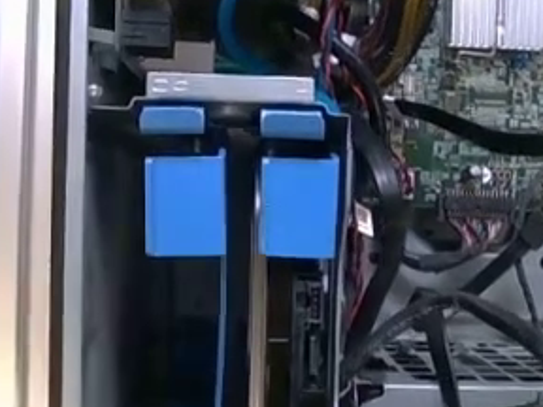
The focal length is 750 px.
Estimate how far from the lens point (198, 206) is. Give it in millimeters. Digits only.

196

how far away is the disk at (283, 340) from the camera in this shot
Give it in millimeters. Digits only.

202

How far away from the viewer does point (357, 65) sit in millimeters? Digits only.

254

Point (493, 232) is how far from the camera in millimeters? Digits only.

332

